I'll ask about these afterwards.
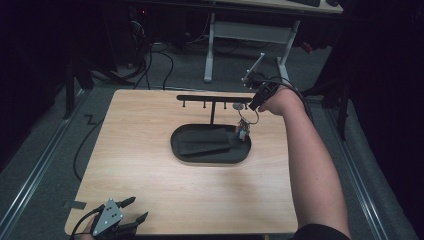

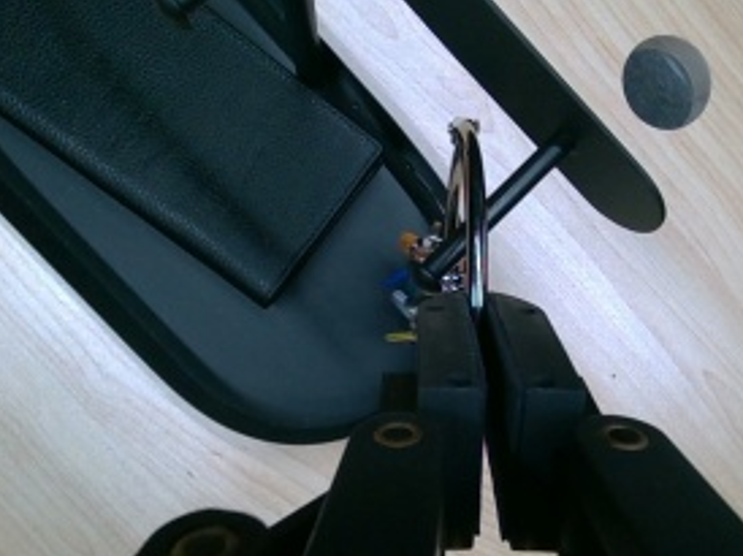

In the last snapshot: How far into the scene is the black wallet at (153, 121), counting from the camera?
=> It's roughly 28 centimetres from the lens.
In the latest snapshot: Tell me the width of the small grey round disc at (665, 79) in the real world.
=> 5 centimetres
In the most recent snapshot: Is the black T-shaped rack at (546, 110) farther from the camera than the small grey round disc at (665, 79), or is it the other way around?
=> I think the small grey round disc.
